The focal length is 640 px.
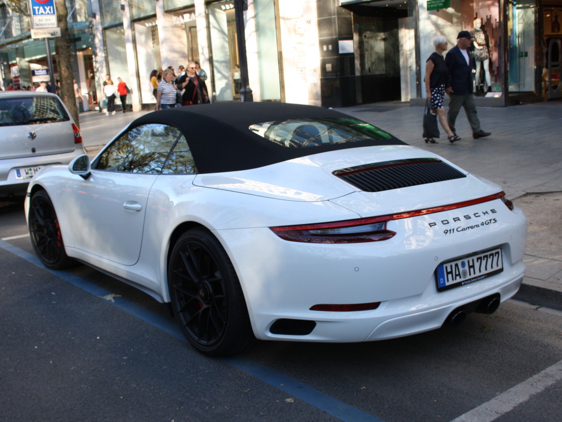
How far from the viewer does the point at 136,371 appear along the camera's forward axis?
12.5 ft

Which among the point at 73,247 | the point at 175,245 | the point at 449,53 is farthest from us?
the point at 449,53

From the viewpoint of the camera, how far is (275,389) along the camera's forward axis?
3502 mm

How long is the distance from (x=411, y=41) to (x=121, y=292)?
1842 cm

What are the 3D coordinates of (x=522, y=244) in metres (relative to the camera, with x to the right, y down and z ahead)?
(1.44, 0.20, 3.85)

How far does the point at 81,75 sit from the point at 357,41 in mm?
20925

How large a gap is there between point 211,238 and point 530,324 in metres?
2.21

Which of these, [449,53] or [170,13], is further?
[170,13]

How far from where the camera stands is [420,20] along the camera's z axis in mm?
18811

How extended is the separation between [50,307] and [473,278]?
129 inches

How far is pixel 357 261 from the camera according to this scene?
3.17 meters

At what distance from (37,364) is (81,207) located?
5.03ft

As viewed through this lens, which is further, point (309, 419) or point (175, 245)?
point (175, 245)

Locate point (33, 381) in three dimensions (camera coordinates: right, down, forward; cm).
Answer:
(-144, 99, 375)

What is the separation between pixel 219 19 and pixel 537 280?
22.3 m

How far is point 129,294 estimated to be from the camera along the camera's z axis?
209 inches

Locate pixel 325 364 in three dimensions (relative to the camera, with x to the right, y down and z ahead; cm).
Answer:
(26, 90, 379)

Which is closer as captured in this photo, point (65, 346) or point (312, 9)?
point (65, 346)

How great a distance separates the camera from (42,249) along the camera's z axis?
6174mm

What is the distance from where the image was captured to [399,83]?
76.8ft

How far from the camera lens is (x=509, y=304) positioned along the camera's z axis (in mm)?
4663

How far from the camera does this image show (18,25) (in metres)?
40.8

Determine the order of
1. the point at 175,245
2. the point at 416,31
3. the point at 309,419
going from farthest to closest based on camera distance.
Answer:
the point at 416,31 → the point at 175,245 → the point at 309,419
